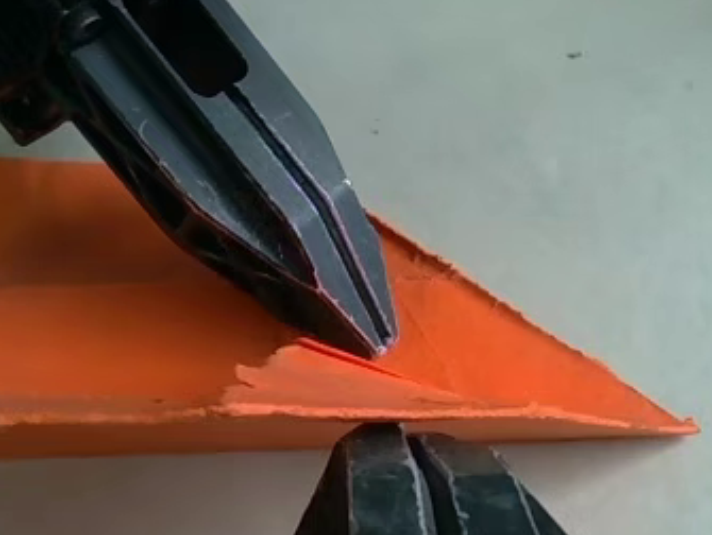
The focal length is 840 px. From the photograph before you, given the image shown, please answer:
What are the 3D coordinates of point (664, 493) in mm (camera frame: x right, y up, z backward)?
(53, -39, -140)

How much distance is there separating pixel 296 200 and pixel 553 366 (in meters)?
0.058

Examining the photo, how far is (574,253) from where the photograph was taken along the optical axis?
17.9 centimetres

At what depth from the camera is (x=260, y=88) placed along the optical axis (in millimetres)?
147

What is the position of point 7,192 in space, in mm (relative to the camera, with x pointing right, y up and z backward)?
(-77, 16, -185)

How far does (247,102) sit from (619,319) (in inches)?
3.29

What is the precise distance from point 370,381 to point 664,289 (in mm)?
85

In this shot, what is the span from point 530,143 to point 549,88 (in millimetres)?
23

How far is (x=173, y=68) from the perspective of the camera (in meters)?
0.141

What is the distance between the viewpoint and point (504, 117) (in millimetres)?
209

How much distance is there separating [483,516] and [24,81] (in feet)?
0.385

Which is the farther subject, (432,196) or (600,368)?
(432,196)

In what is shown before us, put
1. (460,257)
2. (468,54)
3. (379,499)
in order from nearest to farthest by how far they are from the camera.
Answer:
(379,499), (460,257), (468,54)

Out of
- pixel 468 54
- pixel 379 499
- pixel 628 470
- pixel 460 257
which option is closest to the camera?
pixel 379 499

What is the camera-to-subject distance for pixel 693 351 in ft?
0.531

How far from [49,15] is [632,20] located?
6.49 inches

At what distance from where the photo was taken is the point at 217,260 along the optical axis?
0.156 meters

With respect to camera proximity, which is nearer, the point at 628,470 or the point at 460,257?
the point at 628,470

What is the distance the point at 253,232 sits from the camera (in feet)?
0.481

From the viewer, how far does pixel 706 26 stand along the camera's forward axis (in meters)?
0.238

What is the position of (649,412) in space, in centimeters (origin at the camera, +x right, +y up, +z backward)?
(5.4, -2.7, -15.1)

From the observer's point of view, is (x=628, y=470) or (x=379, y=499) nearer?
(x=379, y=499)

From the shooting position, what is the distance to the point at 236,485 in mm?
139
